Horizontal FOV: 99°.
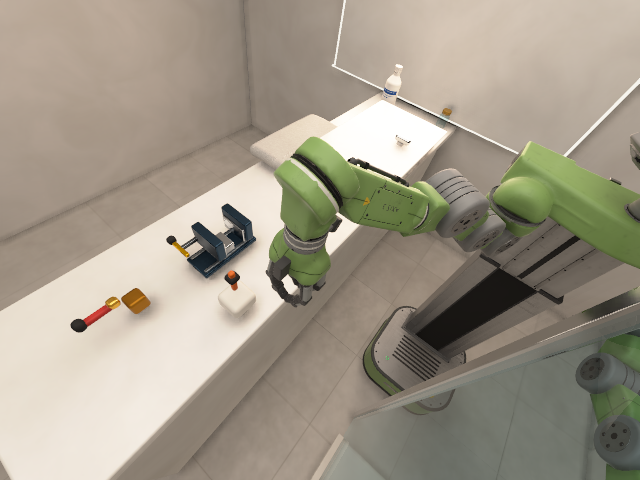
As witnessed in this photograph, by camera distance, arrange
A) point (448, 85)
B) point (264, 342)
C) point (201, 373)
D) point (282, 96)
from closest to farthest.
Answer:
1. point (201, 373)
2. point (264, 342)
3. point (448, 85)
4. point (282, 96)

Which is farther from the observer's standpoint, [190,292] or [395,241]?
[395,241]

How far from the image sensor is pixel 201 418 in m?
1.036

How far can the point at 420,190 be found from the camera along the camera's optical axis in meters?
0.441

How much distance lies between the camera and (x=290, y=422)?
1.442m

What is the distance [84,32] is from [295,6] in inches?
51.84

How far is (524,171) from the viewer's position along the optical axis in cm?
66.0

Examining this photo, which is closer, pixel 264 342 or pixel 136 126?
pixel 264 342

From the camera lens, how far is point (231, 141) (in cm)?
279.4

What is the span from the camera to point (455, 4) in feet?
4.550

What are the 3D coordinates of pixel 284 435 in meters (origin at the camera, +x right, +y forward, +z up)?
(-0.181, 1.405, -0.998)

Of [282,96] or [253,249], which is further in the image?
[282,96]

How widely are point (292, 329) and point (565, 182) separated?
1.241 meters

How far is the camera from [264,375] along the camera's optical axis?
155.8 centimetres

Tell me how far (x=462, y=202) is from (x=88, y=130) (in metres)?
2.387

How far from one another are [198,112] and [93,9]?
0.918m

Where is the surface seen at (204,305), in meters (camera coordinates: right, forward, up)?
(-0.357, 0.851, -0.203)

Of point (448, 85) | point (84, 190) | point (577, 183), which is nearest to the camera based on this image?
point (577, 183)

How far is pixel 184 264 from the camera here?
3.037 feet

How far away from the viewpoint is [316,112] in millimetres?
2374

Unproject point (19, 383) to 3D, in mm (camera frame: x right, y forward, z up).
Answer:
(-737, 675, -352)

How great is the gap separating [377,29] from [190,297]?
183.1 cm

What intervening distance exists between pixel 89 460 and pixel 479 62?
214.7cm
